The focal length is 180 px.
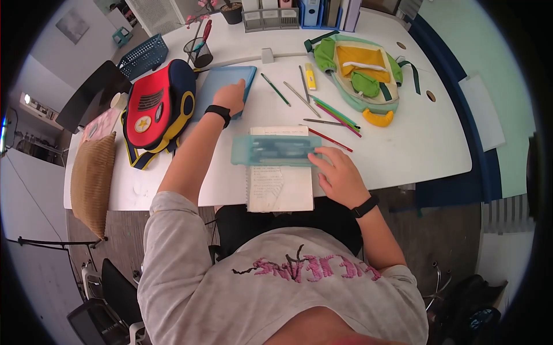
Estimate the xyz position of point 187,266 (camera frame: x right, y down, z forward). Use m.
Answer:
(-0.116, 0.127, 0.206)

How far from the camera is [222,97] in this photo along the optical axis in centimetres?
42.0

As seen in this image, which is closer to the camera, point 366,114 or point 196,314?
point 196,314

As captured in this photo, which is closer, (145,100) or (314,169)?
(314,169)

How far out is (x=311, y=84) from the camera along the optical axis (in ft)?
1.614

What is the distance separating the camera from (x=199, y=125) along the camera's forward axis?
35.7 cm

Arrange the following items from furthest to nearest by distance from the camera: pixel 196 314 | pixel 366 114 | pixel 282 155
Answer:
pixel 366 114
pixel 282 155
pixel 196 314

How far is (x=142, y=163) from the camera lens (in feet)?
1.596

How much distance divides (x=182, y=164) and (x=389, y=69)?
2.331ft

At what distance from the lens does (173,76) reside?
409mm

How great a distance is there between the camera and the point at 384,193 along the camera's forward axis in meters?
1.153

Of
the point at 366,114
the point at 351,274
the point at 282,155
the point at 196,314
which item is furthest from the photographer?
the point at 366,114

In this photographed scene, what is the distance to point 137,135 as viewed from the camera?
42.4 cm

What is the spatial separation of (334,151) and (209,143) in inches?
10.44

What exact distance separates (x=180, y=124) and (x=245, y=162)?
260 millimetres

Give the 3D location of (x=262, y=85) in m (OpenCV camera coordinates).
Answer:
(-0.026, -0.292, 0.515)

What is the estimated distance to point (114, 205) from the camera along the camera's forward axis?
1.657 feet

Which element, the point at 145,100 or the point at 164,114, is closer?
the point at 164,114

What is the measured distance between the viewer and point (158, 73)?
1.595 feet

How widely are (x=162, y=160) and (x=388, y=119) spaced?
73.1 cm

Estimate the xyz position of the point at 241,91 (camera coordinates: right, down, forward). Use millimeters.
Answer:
(-78, -232, 436)

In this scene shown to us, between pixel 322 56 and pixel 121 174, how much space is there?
849 millimetres

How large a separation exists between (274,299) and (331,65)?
2.011 ft
